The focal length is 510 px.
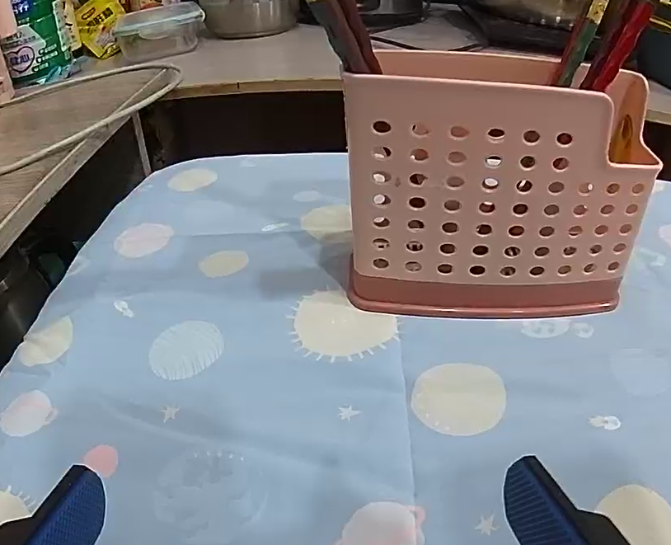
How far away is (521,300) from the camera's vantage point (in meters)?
0.298

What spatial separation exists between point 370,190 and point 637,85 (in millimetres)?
187

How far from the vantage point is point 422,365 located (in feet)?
0.891

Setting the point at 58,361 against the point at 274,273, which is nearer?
the point at 58,361

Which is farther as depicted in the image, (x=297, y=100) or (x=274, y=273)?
(x=297, y=100)

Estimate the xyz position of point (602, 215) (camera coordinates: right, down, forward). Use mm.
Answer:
(154, -35, 263)

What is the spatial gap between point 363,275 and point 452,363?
2.96 inches

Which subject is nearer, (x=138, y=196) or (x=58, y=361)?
(x=58, y=361)

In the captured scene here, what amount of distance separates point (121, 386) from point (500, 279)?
0.229 m

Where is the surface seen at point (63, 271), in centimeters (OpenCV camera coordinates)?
(-34.3, -0.6, 57.5)

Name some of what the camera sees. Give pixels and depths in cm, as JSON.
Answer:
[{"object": "tablecloth", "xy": [299, 360], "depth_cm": 27.8}]

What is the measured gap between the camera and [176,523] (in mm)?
201

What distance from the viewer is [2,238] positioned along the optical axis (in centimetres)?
29.5

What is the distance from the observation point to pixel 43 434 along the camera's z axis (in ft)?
0.773

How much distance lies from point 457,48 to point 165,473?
0.708 meters

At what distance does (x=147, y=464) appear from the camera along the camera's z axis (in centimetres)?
22.4

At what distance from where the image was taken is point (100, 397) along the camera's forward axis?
25.8 centimetres

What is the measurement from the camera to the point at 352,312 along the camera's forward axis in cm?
30.9
